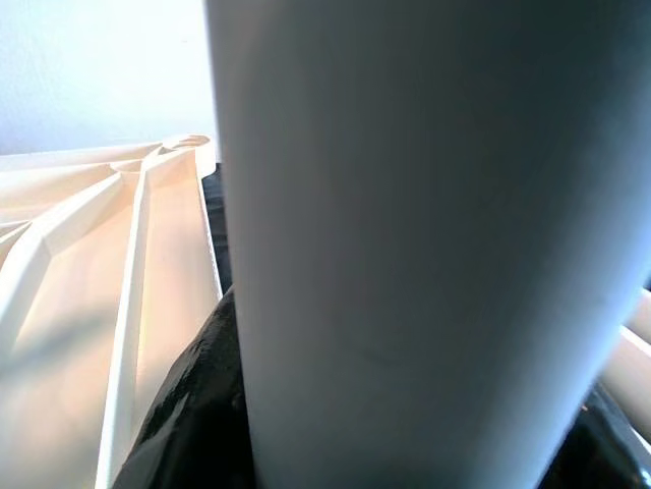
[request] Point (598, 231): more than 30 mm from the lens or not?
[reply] yes
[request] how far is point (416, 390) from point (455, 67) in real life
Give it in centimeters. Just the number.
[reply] 4.1
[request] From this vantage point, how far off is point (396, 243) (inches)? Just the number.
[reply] 2.0
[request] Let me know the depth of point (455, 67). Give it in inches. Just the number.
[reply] 1.7
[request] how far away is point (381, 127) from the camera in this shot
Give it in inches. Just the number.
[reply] 1.8
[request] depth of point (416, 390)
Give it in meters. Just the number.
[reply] 0.057
